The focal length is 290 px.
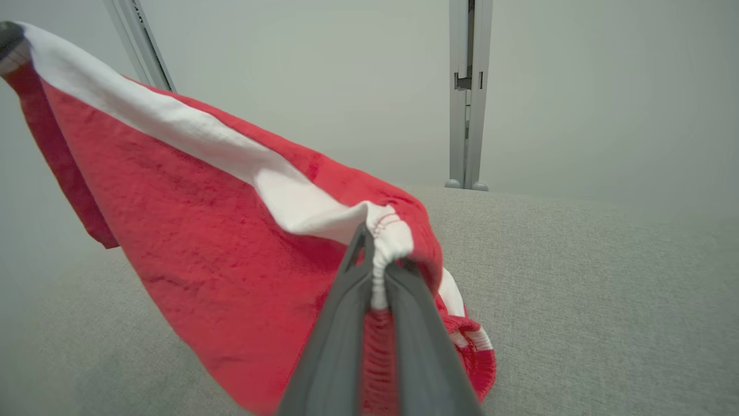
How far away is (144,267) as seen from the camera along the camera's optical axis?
159mm

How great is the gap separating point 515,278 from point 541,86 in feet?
1.594

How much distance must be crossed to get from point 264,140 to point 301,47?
0.721 meters

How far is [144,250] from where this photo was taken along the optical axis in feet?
0.520

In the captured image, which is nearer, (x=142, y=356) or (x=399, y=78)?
(x=142, y=356)

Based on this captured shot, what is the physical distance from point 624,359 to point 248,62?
0.992 meters

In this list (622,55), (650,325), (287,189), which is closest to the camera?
(287,189)

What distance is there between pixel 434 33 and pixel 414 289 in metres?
0.678

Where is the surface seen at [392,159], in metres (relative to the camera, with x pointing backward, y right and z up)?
(-0.809, 0.068, 0.131)

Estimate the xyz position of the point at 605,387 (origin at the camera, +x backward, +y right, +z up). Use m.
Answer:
(-0.190, 0.164, -0.126)

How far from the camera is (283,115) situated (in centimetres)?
88.2

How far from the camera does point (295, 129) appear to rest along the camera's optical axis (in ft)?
2.920

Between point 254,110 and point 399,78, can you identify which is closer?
point 399,78

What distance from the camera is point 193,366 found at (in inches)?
10.05

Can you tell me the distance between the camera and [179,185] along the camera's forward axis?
0.165 m

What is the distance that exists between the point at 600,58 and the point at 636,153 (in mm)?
211

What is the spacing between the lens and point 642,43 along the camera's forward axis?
480mm

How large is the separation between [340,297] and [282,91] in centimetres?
88.2

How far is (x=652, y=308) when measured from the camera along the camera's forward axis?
0.761 ft

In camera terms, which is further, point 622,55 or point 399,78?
point 399,78

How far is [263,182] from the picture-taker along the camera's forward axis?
153mm

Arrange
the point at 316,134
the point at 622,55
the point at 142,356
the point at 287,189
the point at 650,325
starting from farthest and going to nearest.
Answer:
the point at 316,134 → the point at 622,55 → the point at 142,356 → the point at 650,325 → the point at 287,189

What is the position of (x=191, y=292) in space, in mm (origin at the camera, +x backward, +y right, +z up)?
(-161, -101, -49)
